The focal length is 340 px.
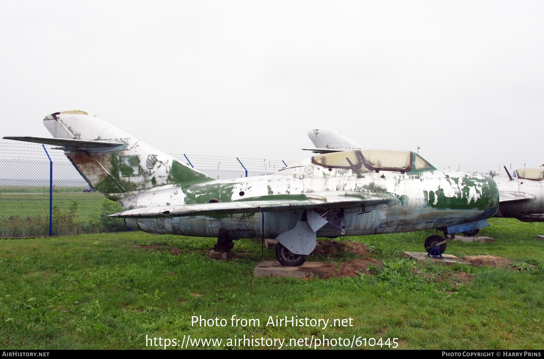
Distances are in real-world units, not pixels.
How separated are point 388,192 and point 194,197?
171 inches

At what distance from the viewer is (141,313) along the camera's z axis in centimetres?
455

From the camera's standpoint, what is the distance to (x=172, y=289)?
5598mm

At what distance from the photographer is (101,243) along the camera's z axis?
977 centimetres

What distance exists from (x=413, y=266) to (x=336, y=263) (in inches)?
59.3

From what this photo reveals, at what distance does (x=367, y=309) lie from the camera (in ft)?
15.3

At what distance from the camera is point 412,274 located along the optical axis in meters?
6.04

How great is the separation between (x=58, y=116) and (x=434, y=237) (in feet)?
30.7

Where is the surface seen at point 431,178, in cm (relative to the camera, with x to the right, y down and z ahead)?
(352, -3, 743)

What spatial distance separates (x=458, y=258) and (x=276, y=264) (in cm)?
408

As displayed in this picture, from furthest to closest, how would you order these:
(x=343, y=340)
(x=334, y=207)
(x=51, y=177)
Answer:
(x=51, y=177)
(x=334, y=207)
(x=343, y=340)

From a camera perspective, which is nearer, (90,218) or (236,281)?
(236,281)

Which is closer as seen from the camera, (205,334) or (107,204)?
(205,334)

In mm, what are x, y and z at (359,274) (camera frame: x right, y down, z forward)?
(1662, 1790, 6367)

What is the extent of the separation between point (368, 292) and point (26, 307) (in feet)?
16.3

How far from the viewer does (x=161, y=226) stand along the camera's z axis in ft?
26.0

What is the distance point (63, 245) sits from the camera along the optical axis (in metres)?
9.27

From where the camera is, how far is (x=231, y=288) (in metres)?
5.73

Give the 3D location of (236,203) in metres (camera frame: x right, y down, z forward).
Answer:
(-0.60, 0.41, 5.78)

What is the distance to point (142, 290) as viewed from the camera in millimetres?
5512

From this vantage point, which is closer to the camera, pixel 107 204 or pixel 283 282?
pixel 283 282

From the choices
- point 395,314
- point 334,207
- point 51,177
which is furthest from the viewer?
point 51,177

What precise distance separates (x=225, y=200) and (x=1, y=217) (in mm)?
10649
